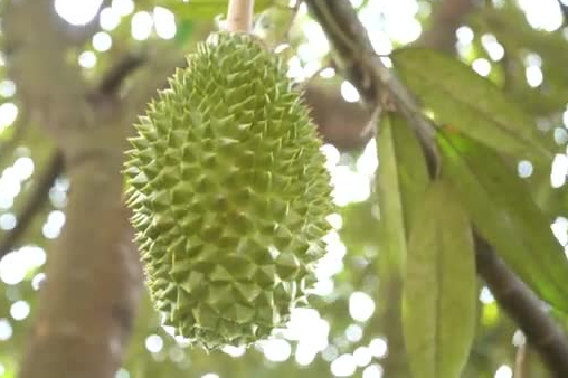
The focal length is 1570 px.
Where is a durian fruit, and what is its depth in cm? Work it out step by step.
Location: (228, 194)
Endpoints: (226, 343), (230, 32)
Span in the image = √((230 − 226)² + (343 − 32)²) = 311 px
Real span ≈ 22.2 cm
Distance from the camera = focal length × real span / span in the image = 1570 × 22.2 / 311 = 112.1 cm
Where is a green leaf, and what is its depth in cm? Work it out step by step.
Location: (398, 183)
Endpoints: (398, 116), (398, 271)
Span in the image = 271 − 116 = 155 px
Real span ≈ 12.2 cm
Distance from the camera = focal length × real span / span in the image = 1570 × 12.2 / 155 = 123.6 cm
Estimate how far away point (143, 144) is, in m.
1.175
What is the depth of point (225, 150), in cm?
111.3
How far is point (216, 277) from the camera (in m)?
1.094
